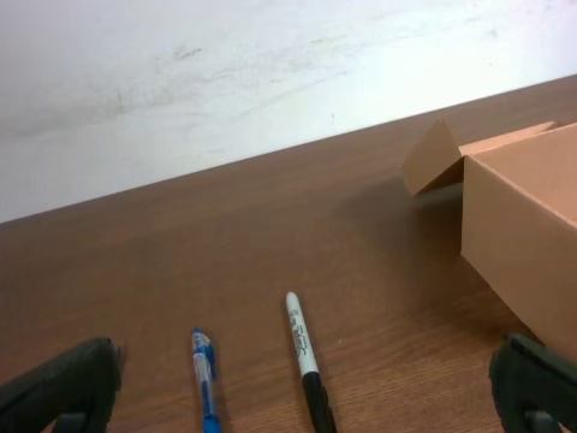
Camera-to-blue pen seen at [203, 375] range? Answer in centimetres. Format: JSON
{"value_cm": 29.5}
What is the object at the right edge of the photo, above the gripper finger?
An open cardboard box
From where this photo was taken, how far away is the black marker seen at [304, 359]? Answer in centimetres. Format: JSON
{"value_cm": 28.4}
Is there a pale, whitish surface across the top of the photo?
Yes, a whitish surface runs across the top.
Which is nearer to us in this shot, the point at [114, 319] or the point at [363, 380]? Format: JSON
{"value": "point at [363, 380]"}
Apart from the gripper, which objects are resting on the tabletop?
A blue-and-white pen, a black-and-white marker and an open cardboard box
